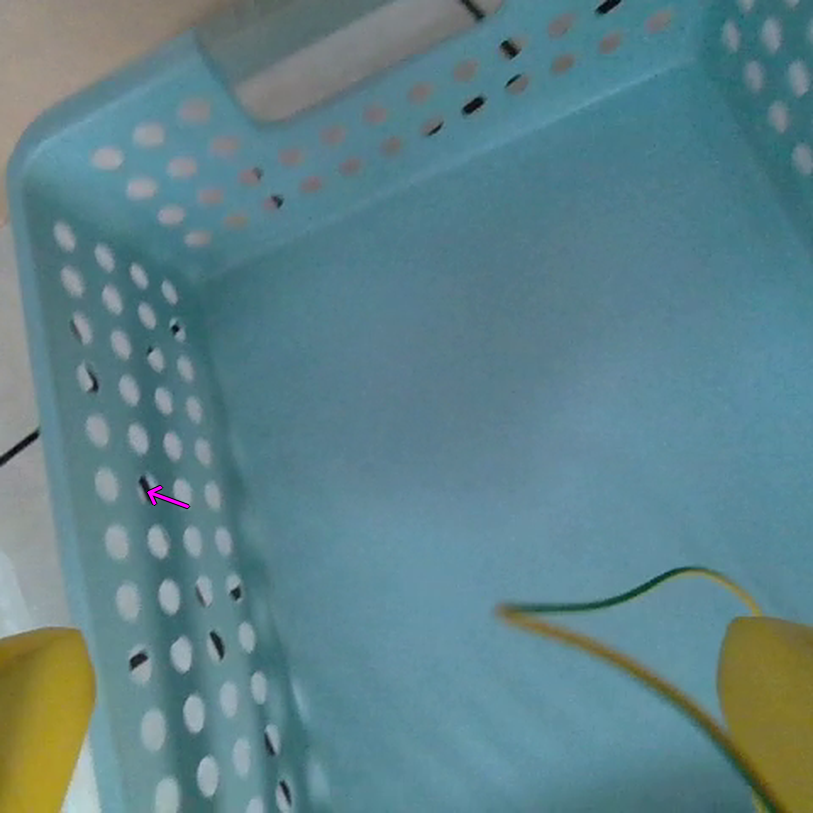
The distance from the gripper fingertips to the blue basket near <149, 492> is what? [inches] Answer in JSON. {"estimate_in": 4.6}
